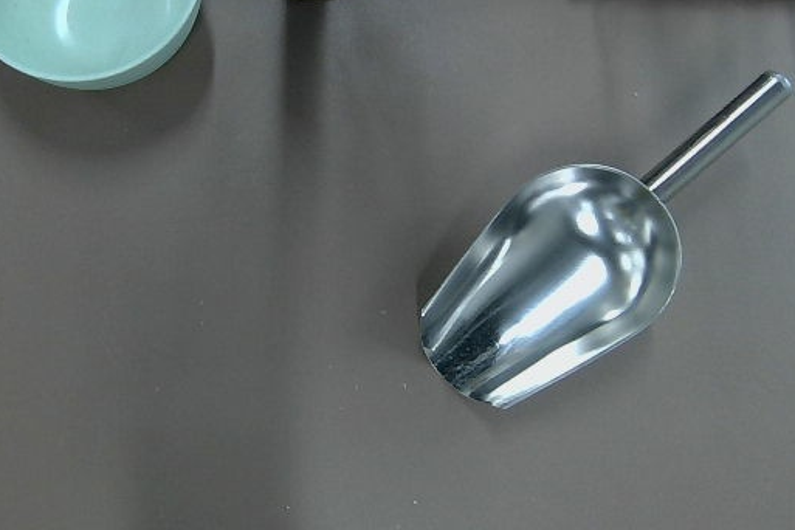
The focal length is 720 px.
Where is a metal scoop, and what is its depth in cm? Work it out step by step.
Pixel: (572, 270)
Edge pixels: (577, 166), (661, 309)
Size in pixels = √((661 − 577)² + (309 − 166)²) = 166 px
Physical size ≈ 8.8 cm
Distance from the camera = focal length × physical size ÷ size in pixels = 720 × 8.8 ÷ 166 = 38.2 cm
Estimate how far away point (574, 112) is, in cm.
44.0
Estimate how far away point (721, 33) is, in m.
0.450
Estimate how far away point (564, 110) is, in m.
0.440
